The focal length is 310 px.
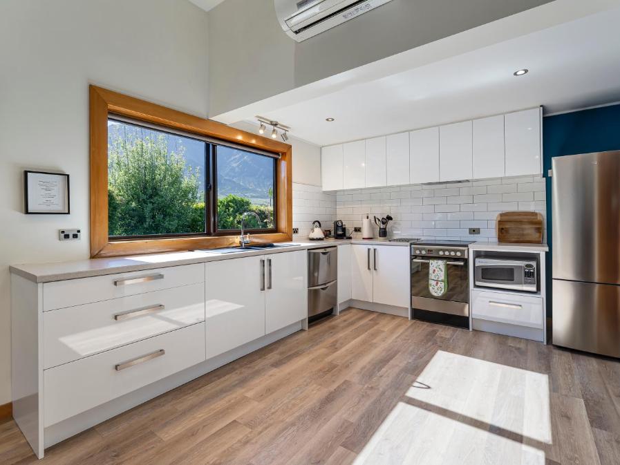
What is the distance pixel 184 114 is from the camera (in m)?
2.76

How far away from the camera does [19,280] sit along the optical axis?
1.76 meters

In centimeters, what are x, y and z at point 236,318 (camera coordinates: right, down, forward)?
(-58, 68, 250)

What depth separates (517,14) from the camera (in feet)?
4.62

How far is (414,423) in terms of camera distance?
5.71ft

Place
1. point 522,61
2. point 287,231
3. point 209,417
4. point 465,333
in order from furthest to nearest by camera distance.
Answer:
1. point 287,231
2. point 465,333
3. point 522,61
4. point 209,417

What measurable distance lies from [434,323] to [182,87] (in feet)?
11.3

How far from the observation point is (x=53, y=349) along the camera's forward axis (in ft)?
5.14

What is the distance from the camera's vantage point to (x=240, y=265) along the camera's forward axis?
8.29 feet

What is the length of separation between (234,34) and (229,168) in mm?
1251

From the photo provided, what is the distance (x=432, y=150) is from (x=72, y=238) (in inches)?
139

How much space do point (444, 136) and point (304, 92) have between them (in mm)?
2017

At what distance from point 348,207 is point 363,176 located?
2.30 ft

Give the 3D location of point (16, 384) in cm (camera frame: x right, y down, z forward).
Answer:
(-167, 87, 184)

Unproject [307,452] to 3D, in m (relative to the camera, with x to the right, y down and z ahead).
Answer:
(-0.01, 1.08, 1.54)

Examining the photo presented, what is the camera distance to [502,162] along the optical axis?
3215 millimetres

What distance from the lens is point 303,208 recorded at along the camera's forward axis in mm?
4294

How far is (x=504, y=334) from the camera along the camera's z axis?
121 inches

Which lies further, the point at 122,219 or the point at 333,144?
the point at 333,144

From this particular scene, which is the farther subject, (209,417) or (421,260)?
(421,260)

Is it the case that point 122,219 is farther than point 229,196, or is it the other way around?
point 229,196

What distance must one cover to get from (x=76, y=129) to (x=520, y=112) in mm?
3862

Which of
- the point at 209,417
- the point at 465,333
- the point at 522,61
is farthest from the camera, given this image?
the point at 465,333
